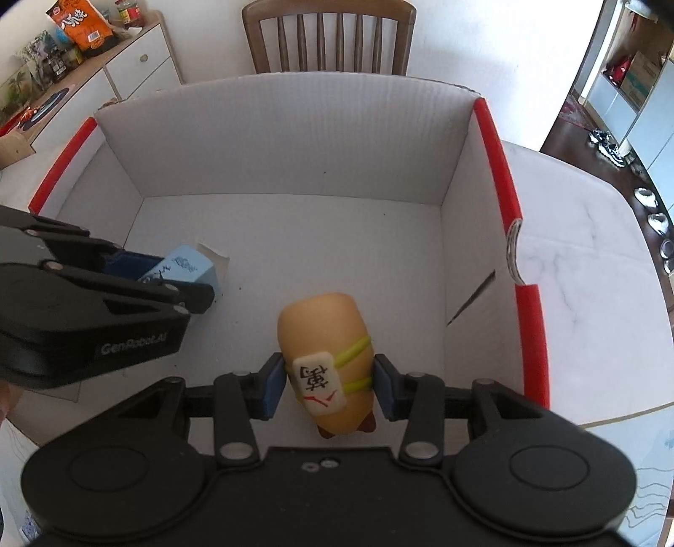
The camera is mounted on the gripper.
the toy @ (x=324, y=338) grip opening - 39mm.
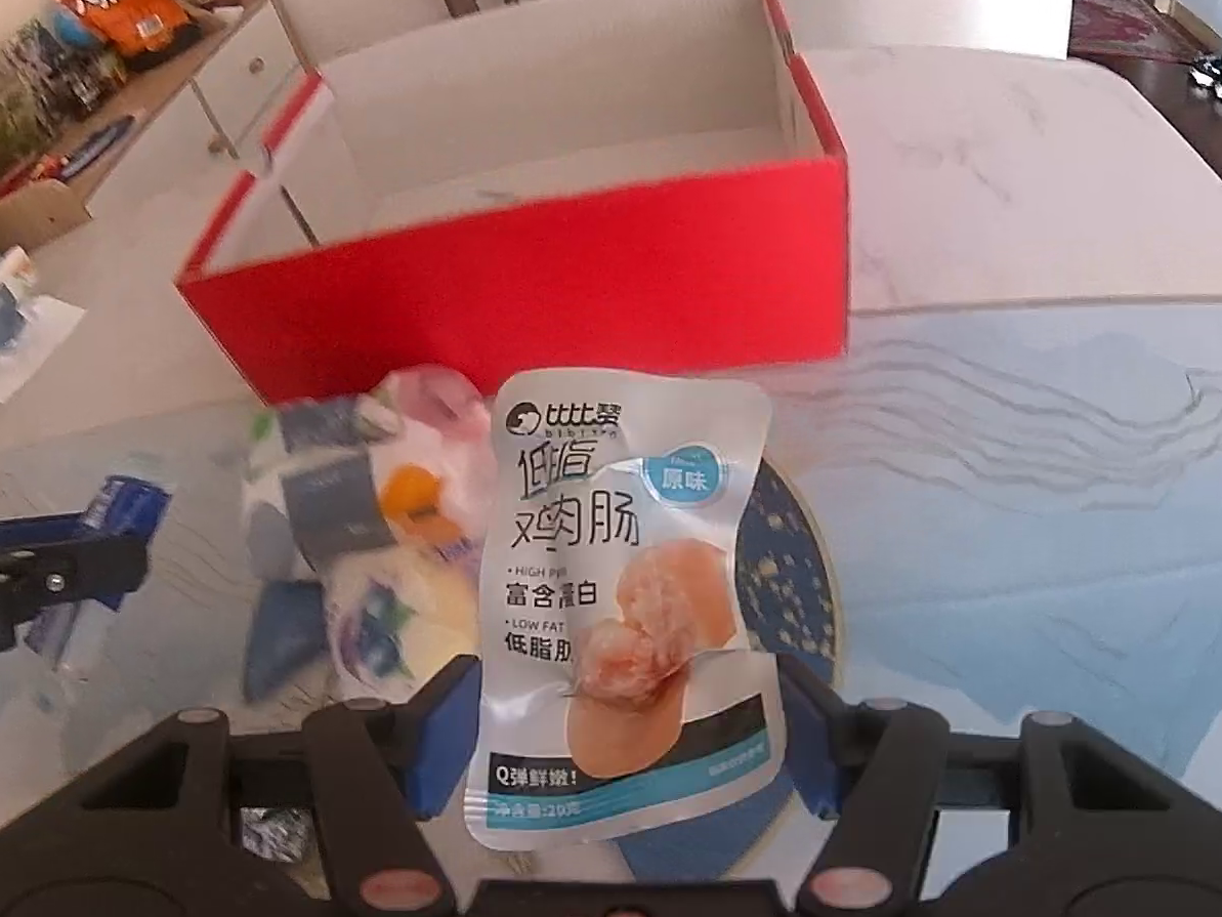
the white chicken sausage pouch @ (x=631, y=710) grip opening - 54mm.
